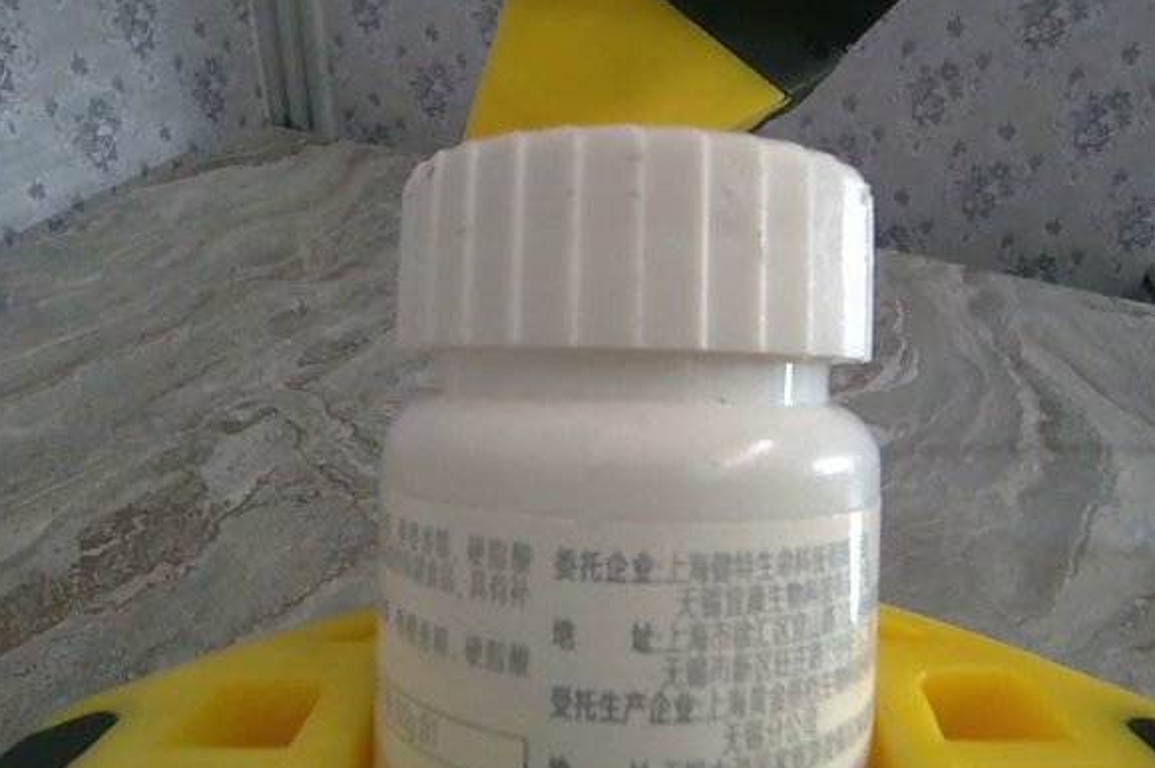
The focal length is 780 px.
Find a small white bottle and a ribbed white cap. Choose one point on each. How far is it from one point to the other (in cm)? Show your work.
Small white bottle: pixel (630, 502), depth ≈ 5.0 cm
Ribbed white cap: pixel (604, 235), depth ≈ 5.2 cm
Difference in the image plane ≈ 1.7 cm
Depth difference = 5.2 - 5.0 = 0.2 cm
Total distance = sqrt(difference in the image plane^2 + depth difference^2) = sqrt(1.7^2 + 0.2^2) = 1.7 cm
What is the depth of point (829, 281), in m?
0.058
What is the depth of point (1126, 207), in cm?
58.1
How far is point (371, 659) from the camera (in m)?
0.071
